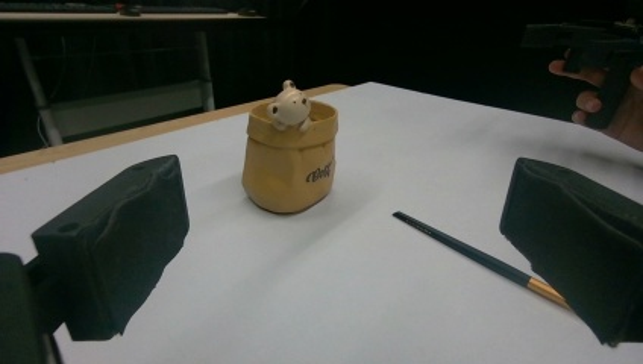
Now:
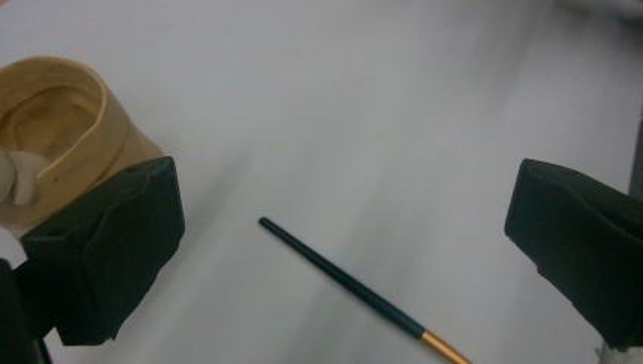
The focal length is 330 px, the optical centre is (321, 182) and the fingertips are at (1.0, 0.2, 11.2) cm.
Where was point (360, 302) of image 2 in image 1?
[471, 261]
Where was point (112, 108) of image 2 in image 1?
[335, 120]
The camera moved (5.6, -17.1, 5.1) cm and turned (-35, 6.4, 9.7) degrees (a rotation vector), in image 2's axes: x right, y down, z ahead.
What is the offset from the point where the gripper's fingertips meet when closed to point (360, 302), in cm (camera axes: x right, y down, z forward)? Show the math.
Match in image 1: (471, 261)
Lens distortion: small
With the camera's turn undone = (471, 261) rotated by (35, -6.4, -9.7) degrees = (430, 29)
Parallax in y = 29 - 302 = -273 px
Pixels from centre = 29 - 182 = -153 px
Depth = (focal length × move down - pixels from centre × move ahead) / parallax = (330 × (-17.1) - (-153) × 5.1) / (-273) = (-5643 - (-780.3)) / (-273) = -4862.7 / (-273) = 17.8 cm
Right of the camera = (x - centre x) × depth / focal length = (360 - 321) × 17.8 / 330 = 2.1 cm
Down from the camera = (y - centre y) × depth / focal length = (302 - 182) × 17.8 / 330 = 6.5 cm
Offset = (right, down, depth) - fingertips = (2.1, 6.5, 17.8) - (1.0, 0.2, 11.2) = (1.1, 6.3, 6.6) cm
Between the fingers? no
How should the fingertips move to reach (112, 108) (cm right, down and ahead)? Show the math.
Match in image 1: (335, 120)
Lens distortion: small
With the camera's turn undone = (335, 120) rotated by (35, -6.4, -9.7) degrees = (258, -154)
Parallax in y = -154 - 108 = -262 px
Pixels from centre = -154 - 182 = -336 px
Depth = (focal length × move down - pixels from centre × move ahead) / parallax = (330 × (-17.1) - (-336) × 5.1) / (-262) = (-5643 - (-1713.6)) / (-262) = -3929.4 / (-262) = 15.0 cm
Right of the camera = (x - centre x) × depth / focal length = (112 - 321) × 15.0 / 330 = -9.5 cm
Down from the camera = (y - centre y) × depth / focal length = (108 - 182) × 15.0 / 330 = -3.4 cm
Offset = (right, down, depth) - fingertips = (-9.5, -3.4, 15.0) - (1.0, 0.2, 11.2) = (-10.5, -3.6, 3.8) cm
Between the fingers? no
